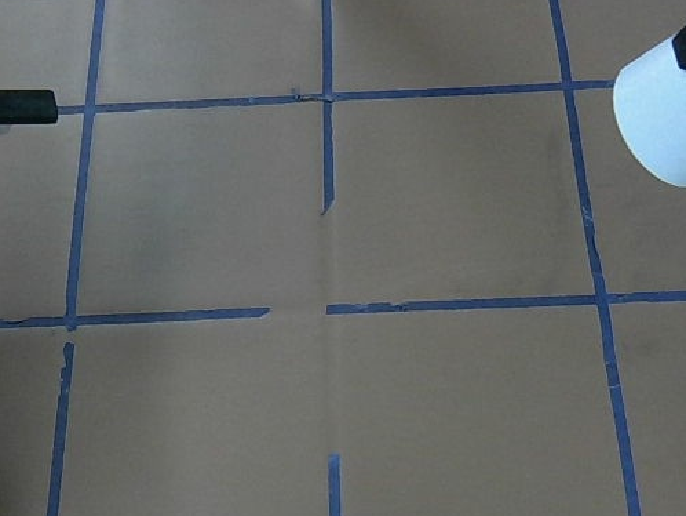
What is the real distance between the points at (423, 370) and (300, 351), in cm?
11.1
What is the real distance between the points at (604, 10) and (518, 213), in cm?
26.5
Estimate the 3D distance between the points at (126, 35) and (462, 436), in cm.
56.3
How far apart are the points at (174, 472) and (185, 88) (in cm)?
40.7
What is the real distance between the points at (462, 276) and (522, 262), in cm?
5.9
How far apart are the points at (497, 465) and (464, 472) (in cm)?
2.9
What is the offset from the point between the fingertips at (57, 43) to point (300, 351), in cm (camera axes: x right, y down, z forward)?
13.0, 17.7, 34.3
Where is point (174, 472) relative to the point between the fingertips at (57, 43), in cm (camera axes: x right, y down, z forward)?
2.1, 28.0, 30.4
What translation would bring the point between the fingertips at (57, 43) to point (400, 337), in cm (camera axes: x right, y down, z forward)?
21.9, 16.4, 34.3
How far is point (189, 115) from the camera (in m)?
0.99
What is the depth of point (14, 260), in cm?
92.4
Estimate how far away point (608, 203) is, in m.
0.91
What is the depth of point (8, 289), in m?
0.91
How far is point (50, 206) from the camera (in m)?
0.95
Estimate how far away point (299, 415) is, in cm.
84.2
